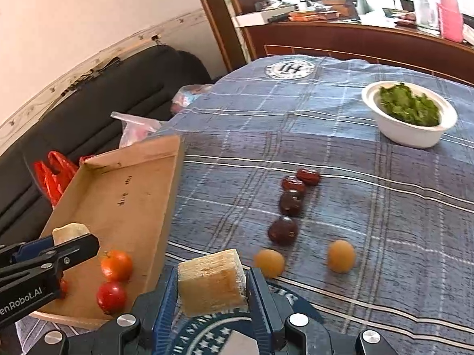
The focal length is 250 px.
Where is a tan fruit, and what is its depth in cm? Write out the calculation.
Position in the image: (267, 260)
Opposite edges: (258, 251), (281, 273)
Span in pixels = √((281 - 258)² + (273 - 251)²) = 32 px
Physical span ≈ 2.8 cm
Depth = focal length × physical span / span in pixels = 250 × 2.8 / 32 = 21.9 cm
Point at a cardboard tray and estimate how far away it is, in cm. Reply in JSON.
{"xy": [121, 192], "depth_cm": 38.0}
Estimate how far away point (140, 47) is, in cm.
118.5
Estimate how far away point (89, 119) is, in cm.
103.8
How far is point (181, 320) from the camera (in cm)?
21.4
